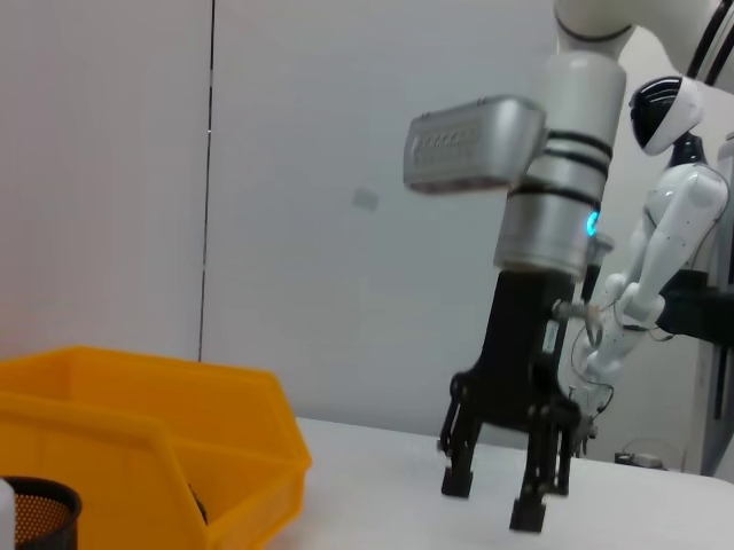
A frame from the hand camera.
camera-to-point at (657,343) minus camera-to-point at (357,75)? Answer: about 57.3 in
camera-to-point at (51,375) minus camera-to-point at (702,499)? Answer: about -3.7 in
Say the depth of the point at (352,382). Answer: about 32.2 in
